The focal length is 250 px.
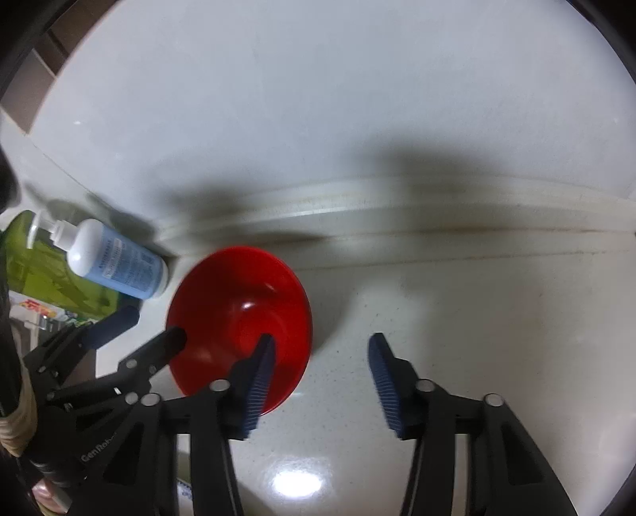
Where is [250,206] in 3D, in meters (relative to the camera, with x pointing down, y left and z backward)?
(-0.055, 0.059, -0.192)

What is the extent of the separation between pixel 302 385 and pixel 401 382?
12.2cm

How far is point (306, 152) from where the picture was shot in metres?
0.142

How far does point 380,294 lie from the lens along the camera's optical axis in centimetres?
19.4

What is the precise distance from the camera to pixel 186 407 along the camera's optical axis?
66mm

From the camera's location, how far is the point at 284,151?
5.51 inches

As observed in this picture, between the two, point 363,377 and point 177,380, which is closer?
point 177,380

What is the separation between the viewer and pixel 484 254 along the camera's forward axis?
0.184 m

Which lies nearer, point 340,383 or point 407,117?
point 407,117

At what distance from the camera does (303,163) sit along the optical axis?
0.495 ft

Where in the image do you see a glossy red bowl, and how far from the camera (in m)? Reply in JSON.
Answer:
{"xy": [239, 294], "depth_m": 0.189}

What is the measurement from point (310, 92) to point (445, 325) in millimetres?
185

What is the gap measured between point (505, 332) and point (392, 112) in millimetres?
185

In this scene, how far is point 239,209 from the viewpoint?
0.644ft

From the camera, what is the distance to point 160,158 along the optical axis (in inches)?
5.20

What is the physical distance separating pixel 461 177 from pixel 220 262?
0.190m

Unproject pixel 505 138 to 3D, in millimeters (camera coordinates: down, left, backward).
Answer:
(-87, -119, -107)

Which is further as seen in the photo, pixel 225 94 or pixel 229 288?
pixel 229 288
